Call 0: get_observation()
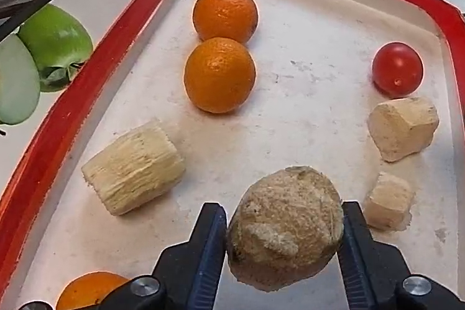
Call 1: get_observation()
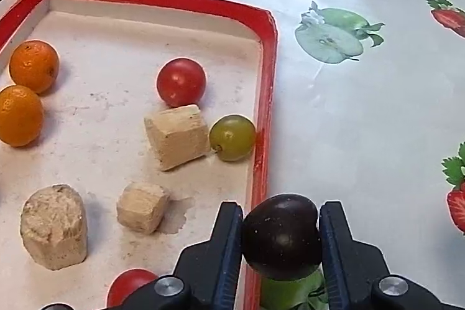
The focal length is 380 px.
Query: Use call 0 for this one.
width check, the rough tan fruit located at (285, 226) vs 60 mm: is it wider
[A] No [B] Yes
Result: A
